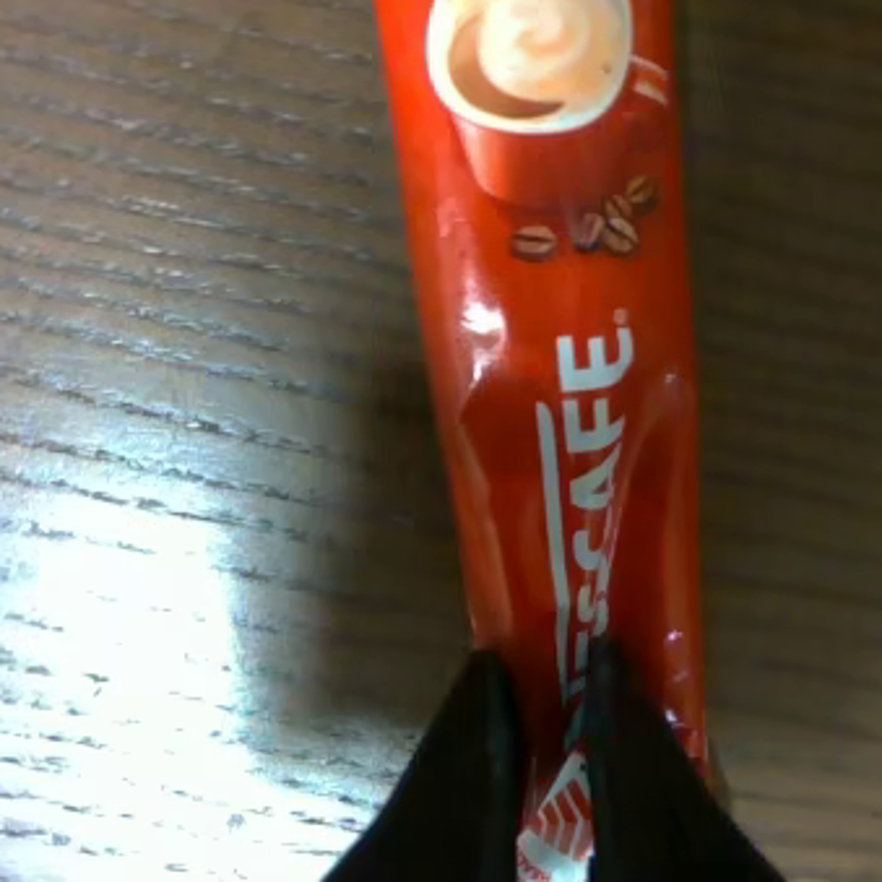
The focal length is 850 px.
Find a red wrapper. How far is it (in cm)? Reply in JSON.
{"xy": [524, 24], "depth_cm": 7.5}
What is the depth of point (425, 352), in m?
0.086
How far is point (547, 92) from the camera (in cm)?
7.6
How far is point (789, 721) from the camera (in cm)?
10.4
